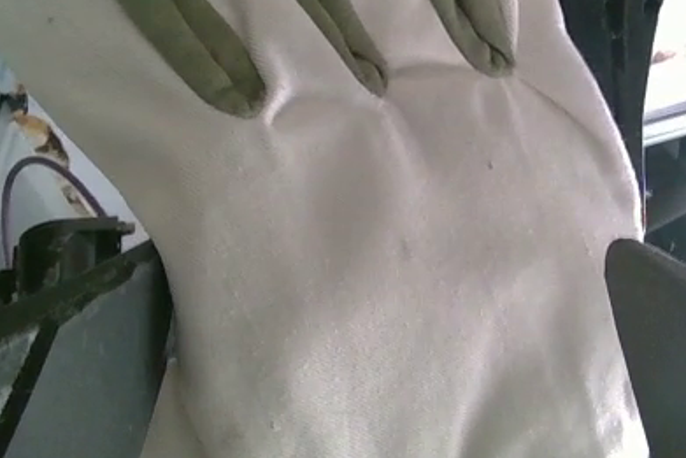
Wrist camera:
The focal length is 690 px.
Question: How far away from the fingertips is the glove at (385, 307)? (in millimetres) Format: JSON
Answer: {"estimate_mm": 17}

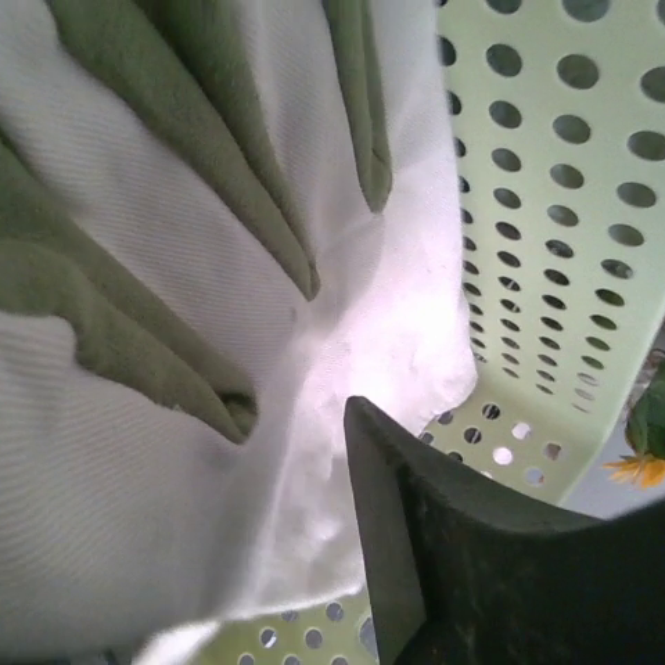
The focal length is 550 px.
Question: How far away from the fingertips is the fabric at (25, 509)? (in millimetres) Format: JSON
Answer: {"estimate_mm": 92}

